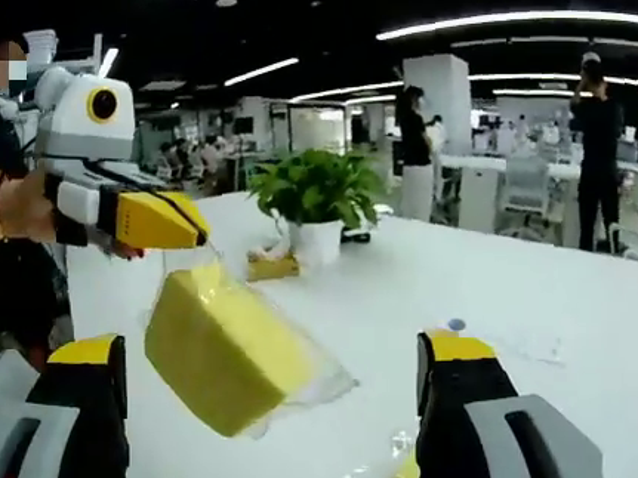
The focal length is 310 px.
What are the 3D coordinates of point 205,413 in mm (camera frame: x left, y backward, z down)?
(57, -143, 98)

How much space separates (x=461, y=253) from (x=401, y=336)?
17.85 inches

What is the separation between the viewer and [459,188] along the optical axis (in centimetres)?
318.8

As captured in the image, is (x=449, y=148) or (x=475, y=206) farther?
(x=449, y=148)

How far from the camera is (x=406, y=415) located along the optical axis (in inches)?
14.76

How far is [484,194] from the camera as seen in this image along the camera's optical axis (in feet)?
9.324

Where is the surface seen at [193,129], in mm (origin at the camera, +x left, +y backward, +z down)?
(2467, -5544, -2158)

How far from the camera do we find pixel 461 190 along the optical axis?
300.9 centimetres

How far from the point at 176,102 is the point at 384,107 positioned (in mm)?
4024

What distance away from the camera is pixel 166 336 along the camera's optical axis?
0.151 meters

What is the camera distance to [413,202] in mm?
3149

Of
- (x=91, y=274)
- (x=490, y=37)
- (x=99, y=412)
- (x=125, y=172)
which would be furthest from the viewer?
(x=490, y=37)

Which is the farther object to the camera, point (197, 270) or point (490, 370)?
point (197, 270)

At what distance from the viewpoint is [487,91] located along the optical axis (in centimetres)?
507.4

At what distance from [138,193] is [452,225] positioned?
11.236 feet

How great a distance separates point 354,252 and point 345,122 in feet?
16.720

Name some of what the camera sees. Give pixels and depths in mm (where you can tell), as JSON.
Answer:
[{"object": "counter", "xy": [566, 370]}, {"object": "potted plant", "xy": [314, 200], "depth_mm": 712}]

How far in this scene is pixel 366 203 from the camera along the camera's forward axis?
85.4 centimetres
